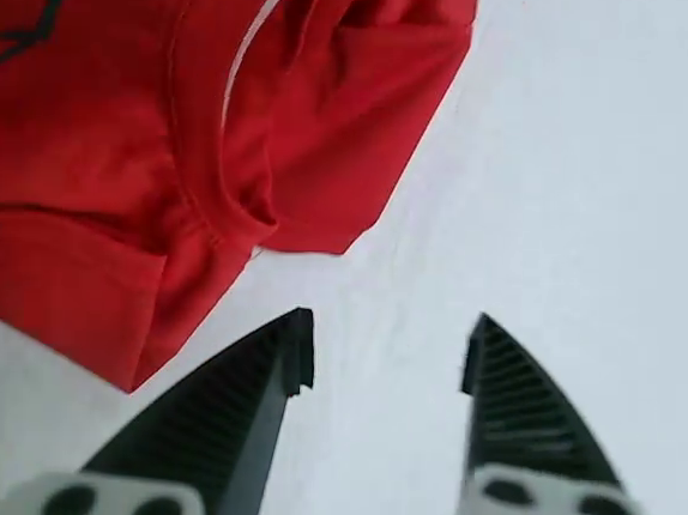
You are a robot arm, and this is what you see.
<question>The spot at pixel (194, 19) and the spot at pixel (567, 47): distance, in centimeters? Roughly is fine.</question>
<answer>14</answer>
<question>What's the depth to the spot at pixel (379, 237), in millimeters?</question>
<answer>222</answer>
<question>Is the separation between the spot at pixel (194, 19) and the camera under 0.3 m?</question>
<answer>Yes.</answer>
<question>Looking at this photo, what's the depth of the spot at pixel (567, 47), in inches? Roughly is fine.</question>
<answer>8</answer>
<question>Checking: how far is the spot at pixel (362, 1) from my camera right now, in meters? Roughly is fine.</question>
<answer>0.19</answer>
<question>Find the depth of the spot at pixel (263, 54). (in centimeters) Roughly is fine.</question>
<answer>19</answer>
